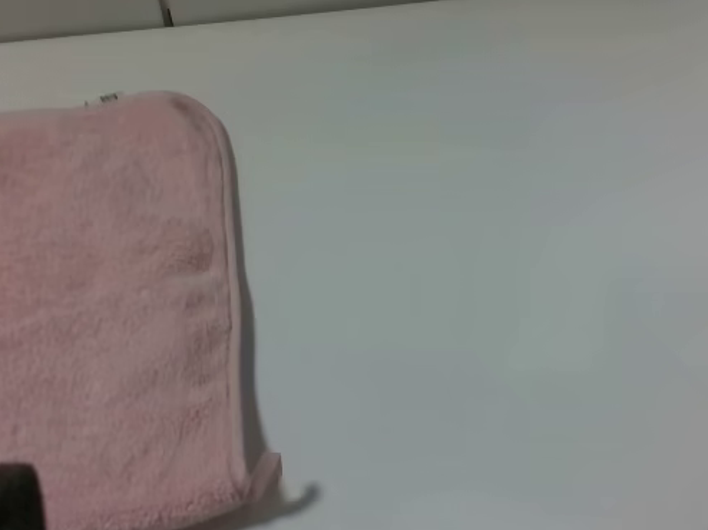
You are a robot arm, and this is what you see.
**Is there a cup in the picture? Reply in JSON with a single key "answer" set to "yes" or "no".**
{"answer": "no"}

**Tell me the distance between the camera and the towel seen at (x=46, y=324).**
The towel seen at (x=46, y=324) sits about 452 mm away.

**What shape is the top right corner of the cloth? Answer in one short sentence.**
The corner is rounded.

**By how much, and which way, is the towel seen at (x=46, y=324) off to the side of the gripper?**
Close to 158 mm to the left.

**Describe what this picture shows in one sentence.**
A fluffy pink towel lies on the left side of a plain, pale surface, with a dark object partly visible in the bottom left corner.

